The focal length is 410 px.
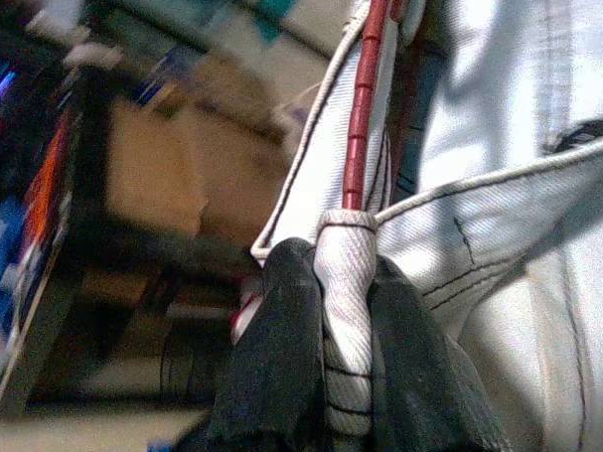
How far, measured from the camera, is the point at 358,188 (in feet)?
0.28

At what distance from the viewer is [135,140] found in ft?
3.29

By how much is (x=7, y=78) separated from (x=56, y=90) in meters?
0.12

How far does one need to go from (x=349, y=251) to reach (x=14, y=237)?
41.63 inches

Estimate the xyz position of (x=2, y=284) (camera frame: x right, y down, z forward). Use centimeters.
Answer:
(-64.3, 12.6, 86.7)

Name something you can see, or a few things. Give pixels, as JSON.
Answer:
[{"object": "red hanger", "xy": [364, 95]}]

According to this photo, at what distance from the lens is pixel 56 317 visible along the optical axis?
2.587 feet

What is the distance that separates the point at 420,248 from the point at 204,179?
0.92 metres

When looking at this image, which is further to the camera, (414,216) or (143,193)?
(143,193)

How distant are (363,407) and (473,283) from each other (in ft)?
0.21

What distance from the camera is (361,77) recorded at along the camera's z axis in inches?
3.35

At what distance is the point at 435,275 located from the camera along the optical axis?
108 millimetres

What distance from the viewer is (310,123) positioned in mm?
124

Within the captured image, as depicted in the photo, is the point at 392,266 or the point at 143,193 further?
the point at 143,193

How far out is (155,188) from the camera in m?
0.92

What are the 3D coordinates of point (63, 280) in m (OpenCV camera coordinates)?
(-0.431, 0.099, 0.729)

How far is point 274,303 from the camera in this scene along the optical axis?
70mm

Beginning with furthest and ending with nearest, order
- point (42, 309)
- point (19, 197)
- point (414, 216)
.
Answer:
point (19, 197) > point (42, 309) > point (414, 216)
